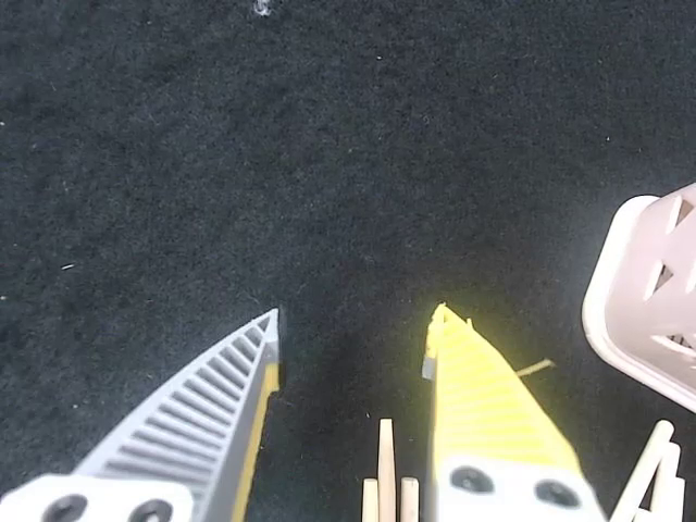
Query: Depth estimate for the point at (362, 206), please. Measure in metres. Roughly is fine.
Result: 0.18 m
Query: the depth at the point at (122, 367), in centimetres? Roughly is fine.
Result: 16 cm
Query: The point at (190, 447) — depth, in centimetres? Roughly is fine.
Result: 8 cm
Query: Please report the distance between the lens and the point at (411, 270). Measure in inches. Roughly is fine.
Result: 7 in
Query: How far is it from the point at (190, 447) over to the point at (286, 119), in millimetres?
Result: 135 mm
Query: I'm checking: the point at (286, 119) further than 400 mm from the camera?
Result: no
